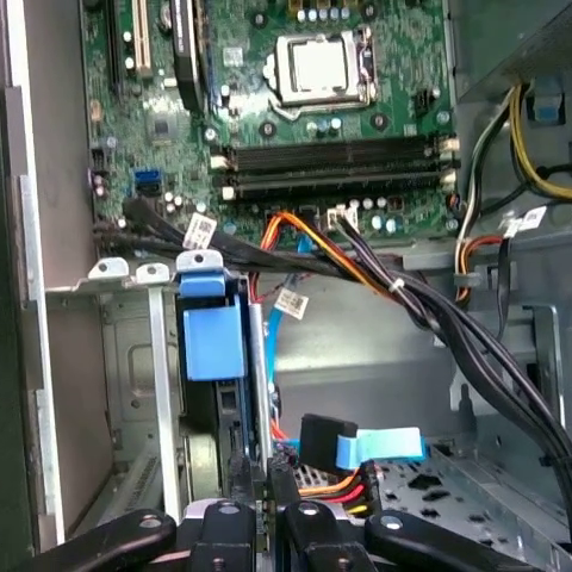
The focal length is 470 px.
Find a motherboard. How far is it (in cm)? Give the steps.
Position in the image: (237, 112)
Opposite edges: (89, 120), (453, 120)
Span in the image = 453 - 89 = 364 px
Physical span ~ 24.7 cm
Distance = focal length * physical span / span in the image = 470 * 24.7 / 364 = 31.9 cm
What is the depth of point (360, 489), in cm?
17.8
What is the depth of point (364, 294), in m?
0.340
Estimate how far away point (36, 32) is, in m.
0.238
